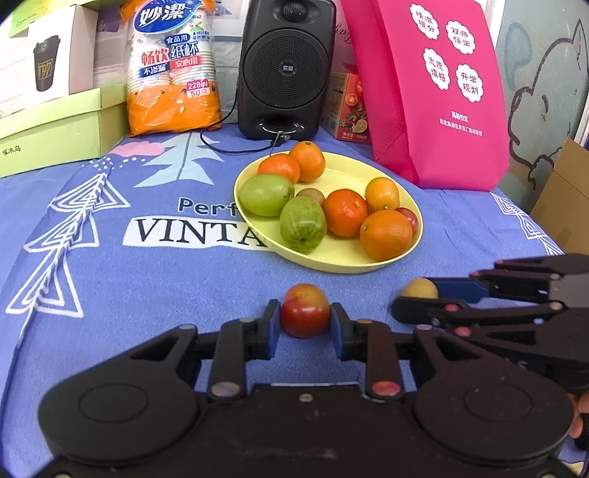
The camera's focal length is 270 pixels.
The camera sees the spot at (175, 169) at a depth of 10.9 inches.
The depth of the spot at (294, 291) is 5.9 inches.
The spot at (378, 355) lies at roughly 3.0 inches from the camera.
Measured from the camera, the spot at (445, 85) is 13.2 inches away.
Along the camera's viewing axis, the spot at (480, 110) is 14.5 inches out.
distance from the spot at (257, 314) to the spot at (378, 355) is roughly 4.0 inches
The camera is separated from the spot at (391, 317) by 7.0 inches.
